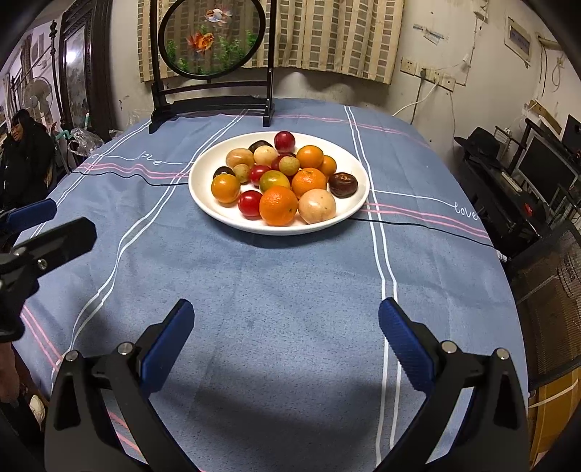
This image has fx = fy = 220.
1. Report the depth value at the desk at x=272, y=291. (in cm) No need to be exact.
approximately 21 centimeters
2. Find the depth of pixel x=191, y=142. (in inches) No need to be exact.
approximately 16 inches
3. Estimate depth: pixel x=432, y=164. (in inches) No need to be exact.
approximately 16 inches
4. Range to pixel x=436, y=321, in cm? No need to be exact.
approximately 18 centimeters
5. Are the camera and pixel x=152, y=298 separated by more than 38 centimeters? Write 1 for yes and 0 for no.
0
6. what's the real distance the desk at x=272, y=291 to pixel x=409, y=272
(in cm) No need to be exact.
approximately 15 centimeters
